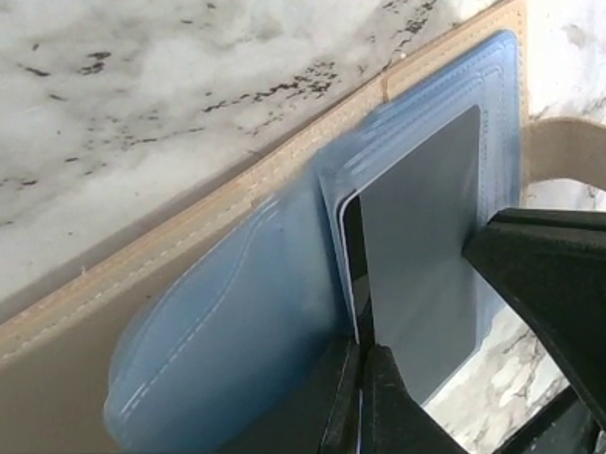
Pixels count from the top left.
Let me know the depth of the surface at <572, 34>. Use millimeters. 192 millimeters.
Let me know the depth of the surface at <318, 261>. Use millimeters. 132 millimeters.
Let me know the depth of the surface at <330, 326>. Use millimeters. 141 millimeters.
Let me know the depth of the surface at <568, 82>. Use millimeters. 200 millimeters.
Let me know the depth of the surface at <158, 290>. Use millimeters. 109 millimeters.
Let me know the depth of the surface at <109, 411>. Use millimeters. 106 millimeters.
